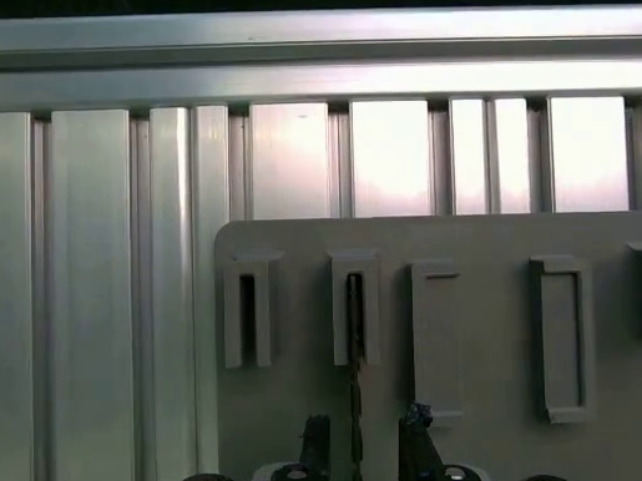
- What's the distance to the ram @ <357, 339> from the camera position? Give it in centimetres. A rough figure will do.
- That's 17 centimetres.
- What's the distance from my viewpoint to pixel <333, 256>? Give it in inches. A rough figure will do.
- Depth: 7 inches.
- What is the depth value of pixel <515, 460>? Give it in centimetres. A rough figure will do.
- It's 19 centimetres away.
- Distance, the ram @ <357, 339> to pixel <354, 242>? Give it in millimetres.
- 38 millimetres
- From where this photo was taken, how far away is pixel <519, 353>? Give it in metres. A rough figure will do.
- It's about 0.19 metres away.
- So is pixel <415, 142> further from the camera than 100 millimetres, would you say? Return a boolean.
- true
